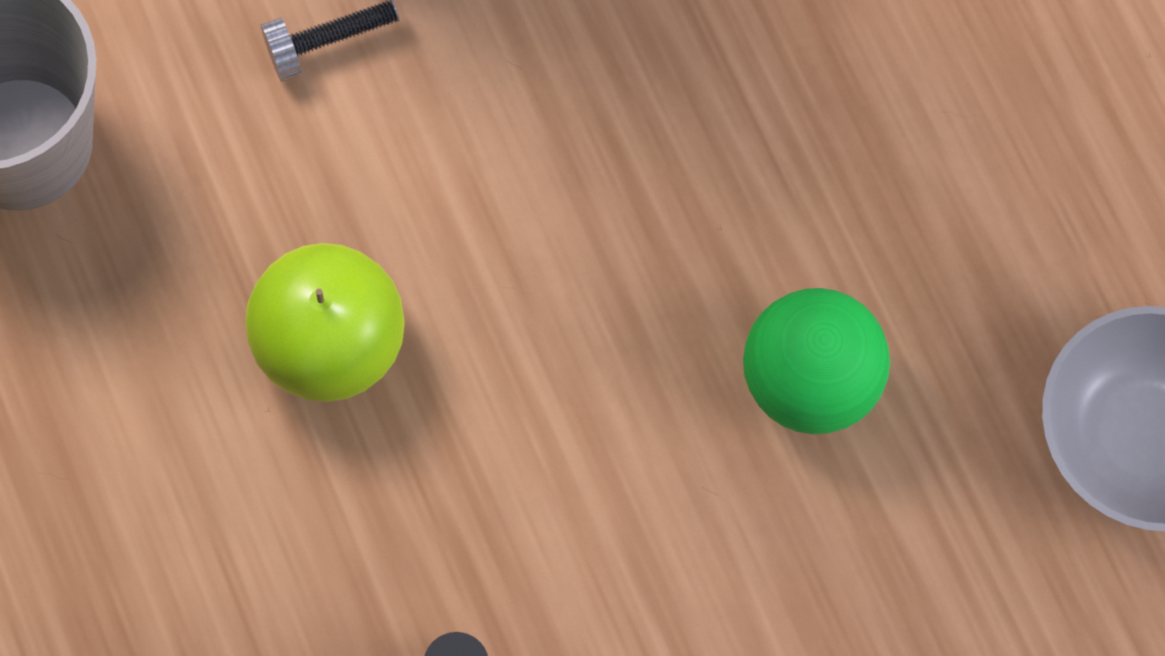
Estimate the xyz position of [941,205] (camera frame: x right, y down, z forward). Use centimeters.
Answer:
(14.3, -4.9, 106.8)

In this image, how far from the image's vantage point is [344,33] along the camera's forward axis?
1066mm

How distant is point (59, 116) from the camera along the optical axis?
3.486 ft

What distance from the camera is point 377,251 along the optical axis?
105.4 centimetres

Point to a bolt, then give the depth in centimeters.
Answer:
(320, 36), 106.4 centimeters

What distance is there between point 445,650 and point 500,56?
0.819ft

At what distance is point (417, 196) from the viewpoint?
3.483ft

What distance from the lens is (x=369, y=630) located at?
39.73 inches

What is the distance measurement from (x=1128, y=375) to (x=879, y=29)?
0.173 metres

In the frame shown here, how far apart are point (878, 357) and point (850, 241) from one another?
7.7cm

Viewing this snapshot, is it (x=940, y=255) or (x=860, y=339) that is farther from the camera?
(x=940, y=255)

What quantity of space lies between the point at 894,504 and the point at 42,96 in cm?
37.2

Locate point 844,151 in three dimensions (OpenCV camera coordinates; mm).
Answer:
(105, -71, 1073)

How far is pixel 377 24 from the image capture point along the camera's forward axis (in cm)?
107.0

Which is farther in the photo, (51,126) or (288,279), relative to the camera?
(51,126)

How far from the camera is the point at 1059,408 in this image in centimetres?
102.8

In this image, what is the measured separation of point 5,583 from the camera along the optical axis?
1010 millimetres
